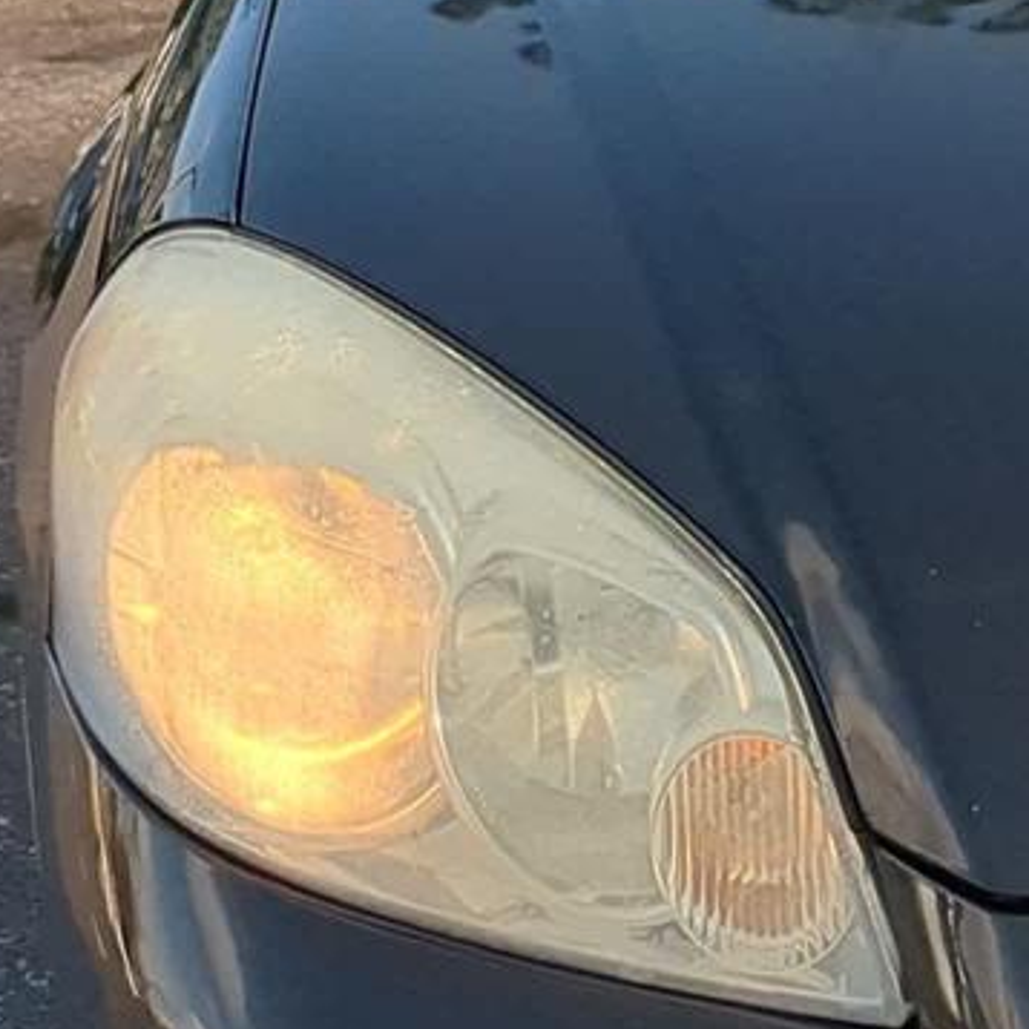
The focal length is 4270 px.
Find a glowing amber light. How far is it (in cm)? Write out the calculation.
Position in the image: (277, 636)
Endpoints: (171, 449), (380, 823)
Apparent size = sqrt((380 - 171)**2 + (823 - 449)**2) = 428 px
Real size ~ 18.9 cm
Depth = focal length * real size / apparent size = 4270 * 18.9 / 428 = 188.6 cm
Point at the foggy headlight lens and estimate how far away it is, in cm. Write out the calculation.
Position in the image: (432, 645)
Endpoints: (70, 357), (898, 1013)
Apparent size = sqrt((898 - 70)**2 + (1013 - 357)**2) = 1056 px
Real size ~ 45.9 cm
Depth = focal length * real size / apparent size = 4270 * 45.9 / 1056 = 185.6 cm
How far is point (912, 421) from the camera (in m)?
1.838
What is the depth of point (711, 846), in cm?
179.7
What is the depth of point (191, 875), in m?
1.849
